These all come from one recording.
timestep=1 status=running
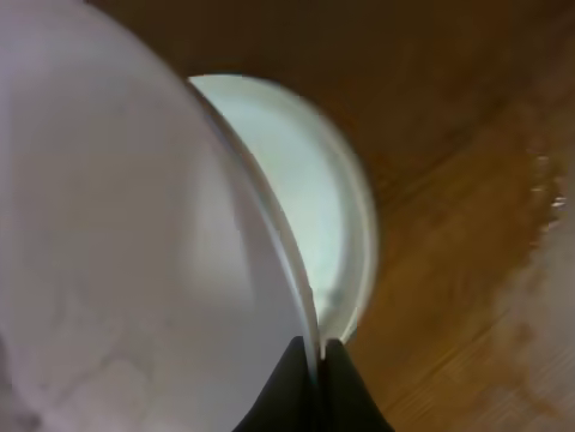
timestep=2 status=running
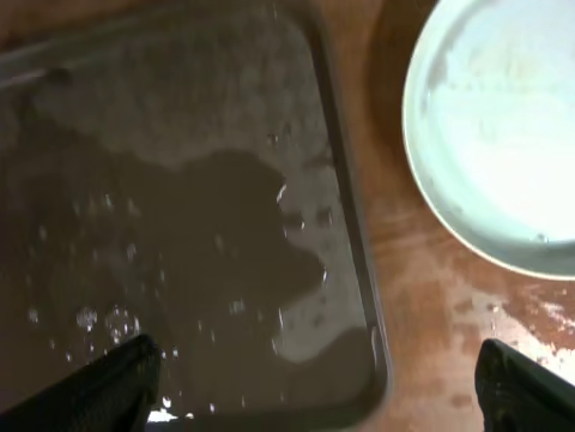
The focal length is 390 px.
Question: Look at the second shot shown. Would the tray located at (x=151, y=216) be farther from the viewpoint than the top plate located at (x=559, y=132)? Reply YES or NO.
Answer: YES

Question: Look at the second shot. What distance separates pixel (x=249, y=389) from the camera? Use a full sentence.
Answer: Pixel (x=249, y=389) lies at roughly 29.6 centimeters from the camera.

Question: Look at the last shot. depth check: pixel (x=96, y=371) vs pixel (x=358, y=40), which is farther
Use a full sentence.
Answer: Out of pixel (x=96, y=371) and pixel (x=358, y=40), the one further from the camera is pixel (x=358, y=40).

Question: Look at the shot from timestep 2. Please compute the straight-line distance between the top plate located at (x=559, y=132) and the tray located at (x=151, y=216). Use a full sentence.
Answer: The distance from the top plate located at (x=559, y=132) to the tray located at (x=151, y=216) is 27.2 centimeters.

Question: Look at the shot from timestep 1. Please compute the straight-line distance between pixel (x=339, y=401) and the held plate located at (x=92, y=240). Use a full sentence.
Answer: The vector from pixel (x=339, y=401) to the held plate located at (x=92, y=240) has a length of 10.4 centimeters.

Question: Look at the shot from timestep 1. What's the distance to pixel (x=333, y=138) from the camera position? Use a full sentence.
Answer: The picture puts pixel (x=333, y=138) at a depth of 23.2 centimeters.

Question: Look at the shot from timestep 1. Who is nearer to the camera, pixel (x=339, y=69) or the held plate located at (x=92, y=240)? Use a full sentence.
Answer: Between pixel (x=339, y=69) and the held plate located at (x=92, y=240), the one more in the foreground is the held plate located at (x=92, y=240).

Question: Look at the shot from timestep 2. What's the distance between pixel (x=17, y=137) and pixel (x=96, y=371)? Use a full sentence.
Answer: A string stretched from pixel (x=17, y=137) to pixel (x=96, y=371) would measure 28.9 centimeters.

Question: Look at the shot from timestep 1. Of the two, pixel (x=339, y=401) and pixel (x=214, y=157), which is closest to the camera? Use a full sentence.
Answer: For pixel (x=339, y=401) versus pixel (x=214, y=157), closer to the camera is pixel (x=339, y=401).

